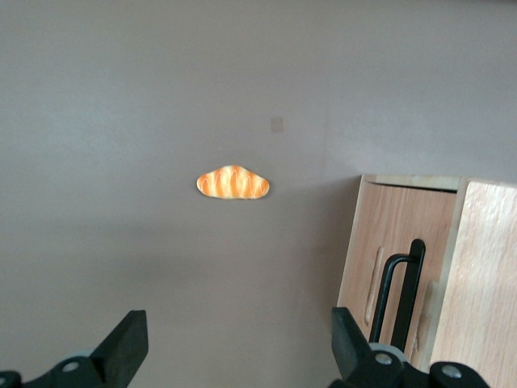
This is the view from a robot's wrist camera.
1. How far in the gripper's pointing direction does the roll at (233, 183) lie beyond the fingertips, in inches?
About 17 in along the axis.
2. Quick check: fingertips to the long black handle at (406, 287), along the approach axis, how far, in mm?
The long black handle at (406, 287) is 191 mm ahead.
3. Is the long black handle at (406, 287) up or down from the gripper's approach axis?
For pointing at the long black handle at (406, 287), the required vertical shift in the tool frame is down.
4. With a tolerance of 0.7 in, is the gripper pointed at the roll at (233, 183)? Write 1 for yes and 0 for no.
0
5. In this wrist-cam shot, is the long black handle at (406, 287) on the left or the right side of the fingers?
Right, that's it.
